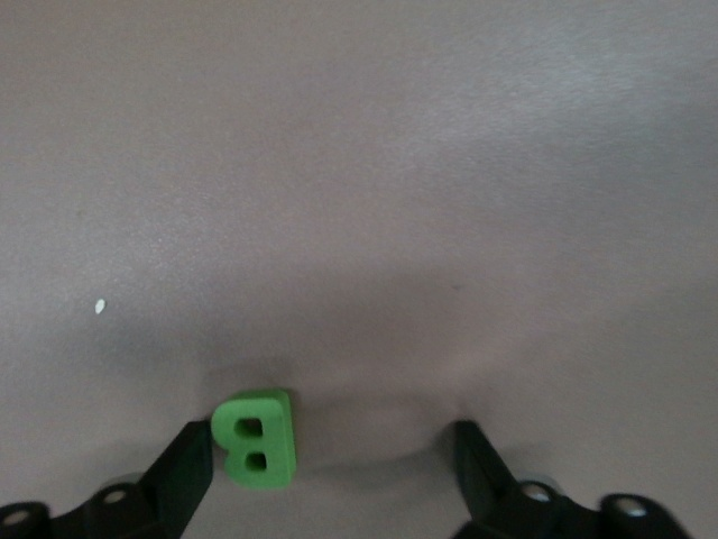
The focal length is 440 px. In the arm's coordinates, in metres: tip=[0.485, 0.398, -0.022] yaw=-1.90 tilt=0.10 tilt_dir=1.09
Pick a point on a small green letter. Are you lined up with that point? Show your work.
Small green letter: at (252, 423)
Where the gripper would land: (332, 429)
Gap right in the image ≈ -0.024 m
Gap up in the image ≈ 0.011 m
Image right, in the arm's axes = (cos(yaw), sin(yaw)) = (cos(-1.90), sin(-1.90)) = (-0.323, -0.946)
Image up, in the arm's axes = (-sin(yaw), cos(yaw)) = (0.946, -0.323)
Move = gap right × image right + gap up × image up = -0.024 × (-0.323, -0.946) + 0.011 × (0.946, -0.323) = (0.018, 0.019) m
Goal = tip + move = (0.485, 0.398) + (0.018, 0.019) = (0.503, 0.417) m
Length of the move = √(0.018² + 0.019²) = 0.026 m
Lined up (within 0.02 m)? 0.026 ≥ 0.02, so no
